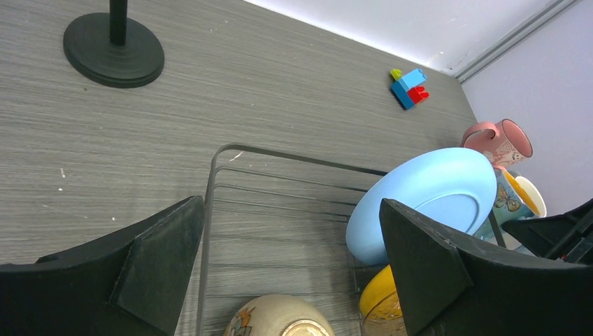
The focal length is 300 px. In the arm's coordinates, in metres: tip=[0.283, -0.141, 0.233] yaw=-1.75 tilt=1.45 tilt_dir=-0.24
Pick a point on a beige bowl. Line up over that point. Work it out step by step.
Beige bowl: at (275, 315)
Spot straight below the gripper: (193, 285)
Offset right in the picture ≈ 0.059 m
Offset up in the picture ≈ -0.032 m
Picture right, in the arm's axes = (cos(yaw), sin(yaw)) = (cos(-1.75), sin(-1.75)) = (-0.178, -0.984)
Picture up, in the arm's axes = (-sin(yaw), cos(yaw)) = (0.984, -0.178)
Move = offset right · picture right + offset up · picture up = 0.059 · (-0.178, -0.984) + (-0.032) · (0.984, -0.178) = (-0.042, -0.052) m
Goal = tip + move = (0.283, -0.141) + (-0.042, -0.052) = (0.241, -0.193) m
Length of the move = √((-0.042)² + (-0.052)²) = 0.067 m
Lined up to begin with (within 0.02 m)? 0.067 ≥ 0.02, so no
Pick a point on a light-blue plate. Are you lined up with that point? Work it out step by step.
Light-blue plate: at (443, 183)
Spot straight below the gripper: (193, 285)
Offset right in the picture ≈ 0.203 m
Offset up in the picture ≈ 0.090 m
Picture right, in the arm's axes = (cos(yaw), sin(yaw)) = (cos(-1.75), sin(-1.75)) = (-0.178, -0.984)
Picture up, in the arm's axes = (-sin(yaw), cos(yaw)) = (0.984, -0.178)
Move = offset right · picture right + offset up · picture up = 0.203 · (-0.178, -0.984) + 0.090 · (0.984, -0.178) = (0.052, -0.216) m
Goal = tip + move = (0.283, -0.141) + (0.052, -0.216) = (0.335, -0.357) m
Length of the move = √(0.052² + (-0.216)²) = 0.222 m
Lined up (within 0.02 m)? 0.222 ≥ 0.02, so no
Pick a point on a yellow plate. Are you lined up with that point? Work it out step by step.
Yellow plate: at (380, 288)
Spot straight below the gripper: (193, 285)
Offset right in the picture ≈ 0.179 m
Offset up in the picture ≈ -0.001 m
Picture right, in the arm's axes = (cos(yaw), sin(yaw)) = (cos(-1.75), sin(-1.75)) = (-0.178, -0.984)
Picture up, in the arm's axes = (-sin(yaw), cos(yaw)) = (0.984, -0.178)
Move = offset right · picture right + offset up · picture up = 0.179 · (-0.178, -0.984) + (-0.001) · (0.984, -0.178) = (-0.033, -0.176) m
Goal = tip + move = (0.283, -0.141) + (-0.033, -0.176) = (0.250, -0.317) m
Length of the move = √((-0.033)² + (-0.176)²) = 0.179 m
Lined up (within 0.02 m)? 0.179 ≥ 0.02, so no
